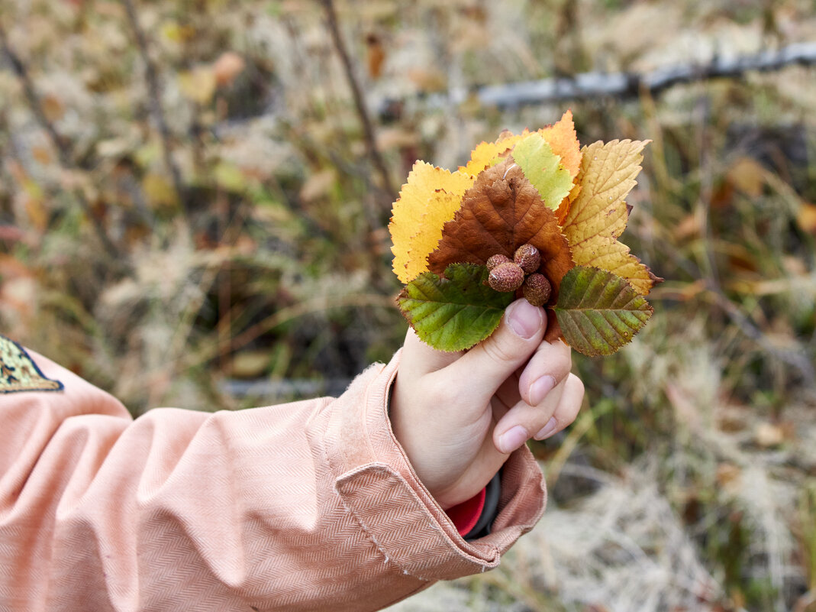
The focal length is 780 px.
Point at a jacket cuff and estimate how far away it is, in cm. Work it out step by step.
Position in the image: (403, 492)
Edges: (315, 415), (503, 552)
Size in the image = √((503 − 315)² + (552 − 415)²) = 233 px
Actual size ≈ 11.5 cm
Distance = focal length × actual size ÷ size in the image = 780 × 11.5 ÷ 233 = 38.5 cm
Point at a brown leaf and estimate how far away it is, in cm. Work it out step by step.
Position in the image: (503, 225)
Edges: (447, 222), (563, 235)
Size in the image = √((563 − 447)² + (235 − 222)²) = 117 px
Actual size ≈ 5.0 cm
Distance = focal length × actual size ÷ size in the image = 780 × 5.0 ÷ 117 = 33.3 cm
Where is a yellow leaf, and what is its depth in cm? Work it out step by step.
Position in the image: (606, 211)
Edges: (601, 142), (611, 271)
Size in the image = √((611 − 601)² + (271 − 142)²) = 129 px
Actual size ≈ 5.5 cm
Distance = focal length × actual size ÷ size in the image = 780 × 5.5 ÷ 129 = 33.3 cm
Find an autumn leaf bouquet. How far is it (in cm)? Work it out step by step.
Position in the image: (523, 241)
Edges: (393, 254), (624, 228)
Size in the image = √((624 − 393)² + (254 − 228)²) = 232 px
Actual size ≈ 10.1 cm
Distance = focal length × actual size ÷ size in the image = 780 × 10.1 ÷ 232 = 34.0 cm
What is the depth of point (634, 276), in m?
0.330
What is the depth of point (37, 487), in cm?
41.6
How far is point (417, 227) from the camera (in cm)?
35.2
